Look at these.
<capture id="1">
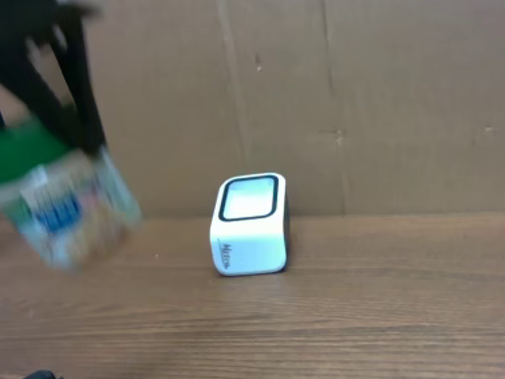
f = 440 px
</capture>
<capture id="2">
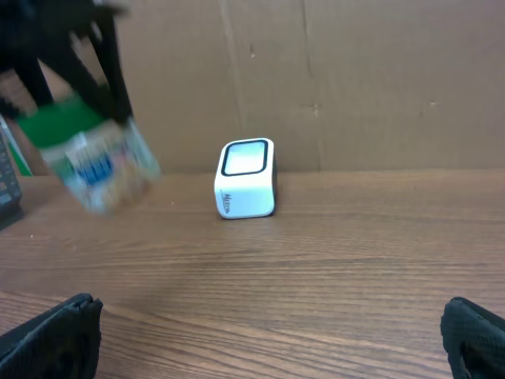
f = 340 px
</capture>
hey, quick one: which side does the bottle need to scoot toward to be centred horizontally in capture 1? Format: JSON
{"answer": "right"}
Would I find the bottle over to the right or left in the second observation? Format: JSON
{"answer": "left"}
